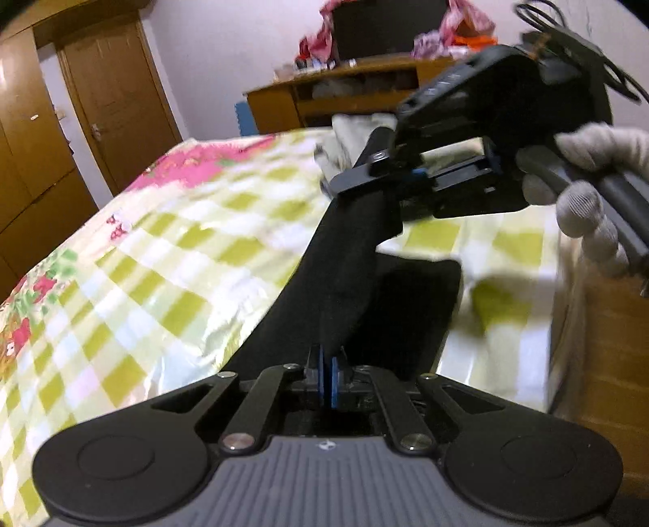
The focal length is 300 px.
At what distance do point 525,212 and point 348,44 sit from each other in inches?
58.77

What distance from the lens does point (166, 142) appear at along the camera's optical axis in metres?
2.52

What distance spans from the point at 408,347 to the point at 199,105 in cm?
295.3

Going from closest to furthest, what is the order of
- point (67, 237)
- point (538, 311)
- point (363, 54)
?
point (538, 311)
point (363, 54)
point (67, 237)

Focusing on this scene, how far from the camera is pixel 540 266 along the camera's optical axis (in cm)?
23.0

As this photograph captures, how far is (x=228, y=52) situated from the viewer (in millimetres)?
1763

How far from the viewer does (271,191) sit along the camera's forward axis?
1.679 ft

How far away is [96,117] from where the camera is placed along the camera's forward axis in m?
1.83

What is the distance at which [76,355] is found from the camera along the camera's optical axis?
315mm

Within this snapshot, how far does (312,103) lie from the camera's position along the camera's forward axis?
123.3 cm

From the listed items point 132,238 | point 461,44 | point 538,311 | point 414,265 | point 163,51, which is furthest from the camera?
point 163,51

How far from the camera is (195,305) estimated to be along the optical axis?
33.3cm

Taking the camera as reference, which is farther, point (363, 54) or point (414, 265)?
point (363, 54)

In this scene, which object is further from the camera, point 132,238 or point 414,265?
point 132,238

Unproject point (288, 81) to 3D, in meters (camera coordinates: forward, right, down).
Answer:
(1.202, -0.183, -0.926)

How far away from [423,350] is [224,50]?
2535 millimetres

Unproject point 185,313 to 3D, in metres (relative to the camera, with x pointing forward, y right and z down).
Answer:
(0.326, -0.164, 0.040)

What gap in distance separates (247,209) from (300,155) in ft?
0.80

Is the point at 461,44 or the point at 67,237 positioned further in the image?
the point at 67,237

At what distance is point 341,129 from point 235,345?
13.54 inches

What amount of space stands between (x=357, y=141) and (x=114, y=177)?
2769 millimetres

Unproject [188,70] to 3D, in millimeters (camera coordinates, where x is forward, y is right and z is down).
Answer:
(2071, -1259, -1901)

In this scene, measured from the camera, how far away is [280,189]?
1.677 feet
